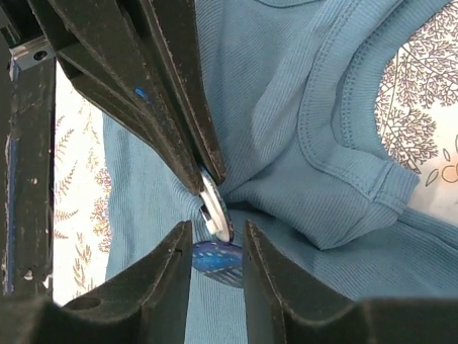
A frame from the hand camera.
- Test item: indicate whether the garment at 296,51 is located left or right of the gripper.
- Right.
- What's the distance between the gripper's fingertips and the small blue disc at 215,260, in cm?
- 3.2 centimeters in a straight line.
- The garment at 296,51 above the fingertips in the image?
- Yes.
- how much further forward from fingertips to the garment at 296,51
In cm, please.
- Roughly 9.8 centimeters.
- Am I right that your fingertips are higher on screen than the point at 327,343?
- Yes.
